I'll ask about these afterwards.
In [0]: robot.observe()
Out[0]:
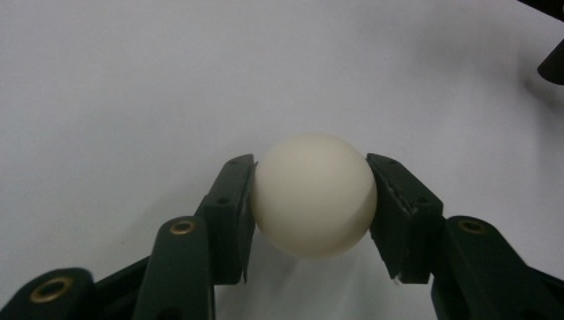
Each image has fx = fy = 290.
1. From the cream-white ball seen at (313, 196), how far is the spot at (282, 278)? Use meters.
About 0.061 meters.
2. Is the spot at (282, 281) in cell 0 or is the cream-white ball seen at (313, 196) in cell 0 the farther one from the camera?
The spot at (282, 281) in cell 0.
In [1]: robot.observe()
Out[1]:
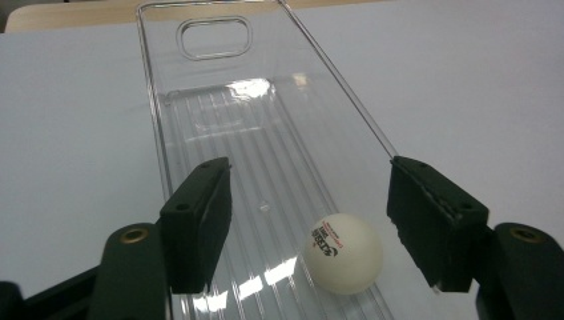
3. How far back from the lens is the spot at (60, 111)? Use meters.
About 0.221 meters.
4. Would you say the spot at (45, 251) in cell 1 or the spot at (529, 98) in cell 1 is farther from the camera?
The spot at (529, 98) in cell 1.
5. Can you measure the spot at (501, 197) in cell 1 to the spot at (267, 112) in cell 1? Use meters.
About 0.191 meters.
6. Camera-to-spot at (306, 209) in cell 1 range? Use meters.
About 0.192 meters.
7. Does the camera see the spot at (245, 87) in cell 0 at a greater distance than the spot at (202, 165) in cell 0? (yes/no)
Yes.
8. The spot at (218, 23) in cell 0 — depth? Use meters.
About 0.194 meters.
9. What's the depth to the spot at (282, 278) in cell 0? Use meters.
About 0.115 meters.
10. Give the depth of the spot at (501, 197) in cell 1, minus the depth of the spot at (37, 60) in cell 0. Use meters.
0.068 meters.
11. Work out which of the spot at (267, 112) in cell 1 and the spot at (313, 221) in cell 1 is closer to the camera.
The spot at (313, 221) in cell 1.
